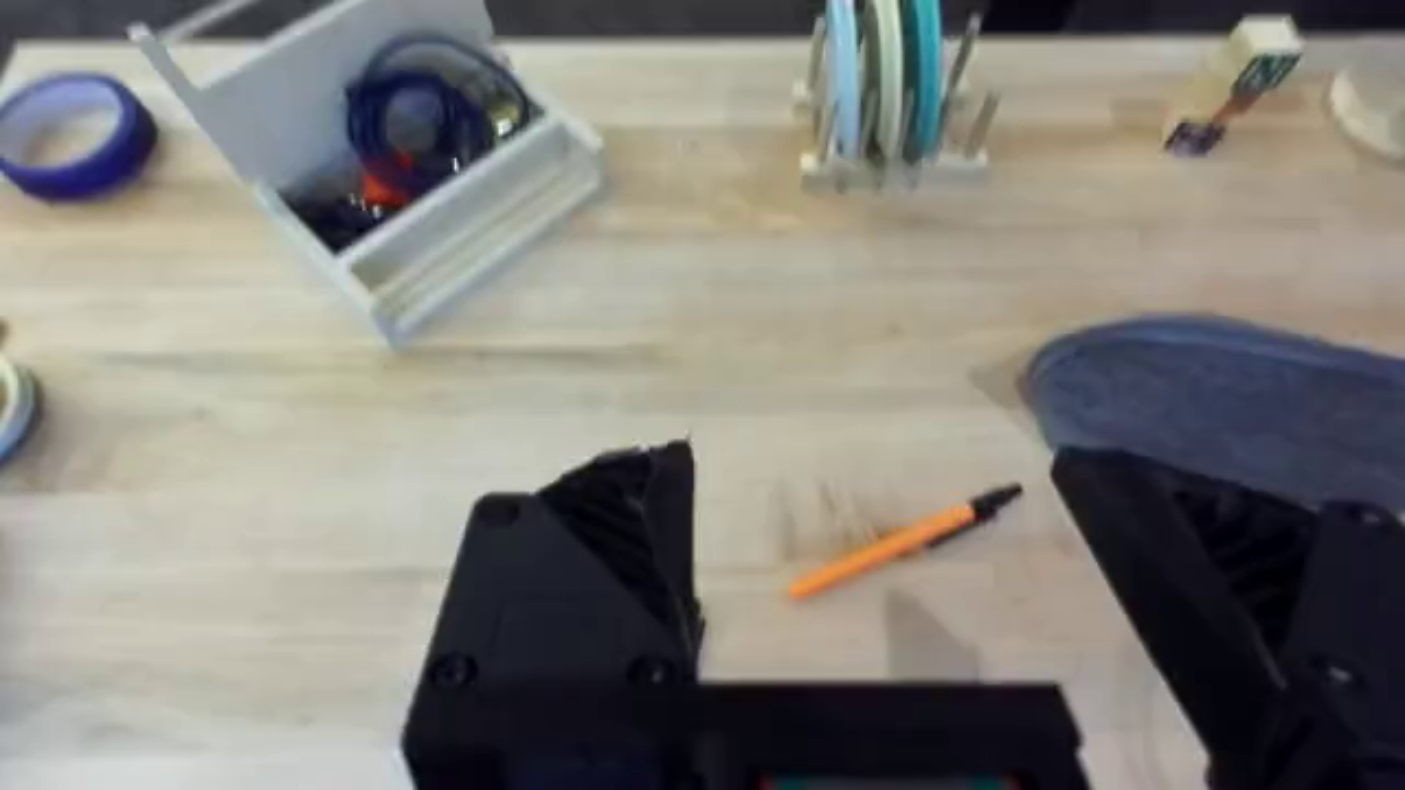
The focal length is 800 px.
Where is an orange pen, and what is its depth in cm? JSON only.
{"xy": [901, 540], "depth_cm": 43.3}
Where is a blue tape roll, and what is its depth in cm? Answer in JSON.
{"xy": [66, 132], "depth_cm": 55.7}
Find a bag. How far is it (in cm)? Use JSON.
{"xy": [1230, 407], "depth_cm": 40.3}
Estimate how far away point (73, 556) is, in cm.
43.8
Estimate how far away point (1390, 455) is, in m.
0.41
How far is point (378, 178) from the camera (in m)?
0.49
